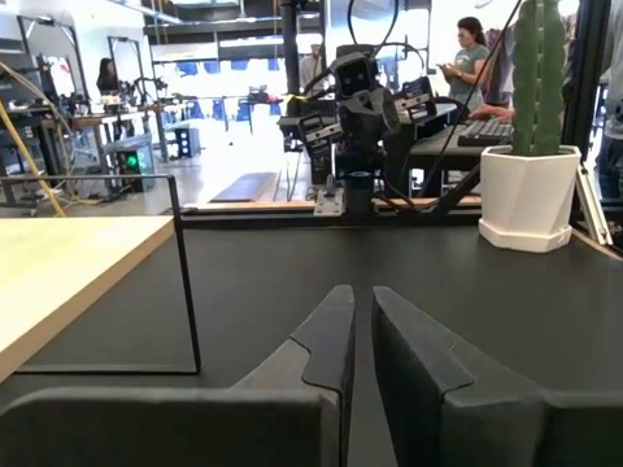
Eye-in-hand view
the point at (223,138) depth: 5241 millimeters
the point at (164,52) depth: 4981 millimeters
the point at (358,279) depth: 548 millimeters
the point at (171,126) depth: 5119 millimeters
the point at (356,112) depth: 554 millimeters
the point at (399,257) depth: 605 millimeters
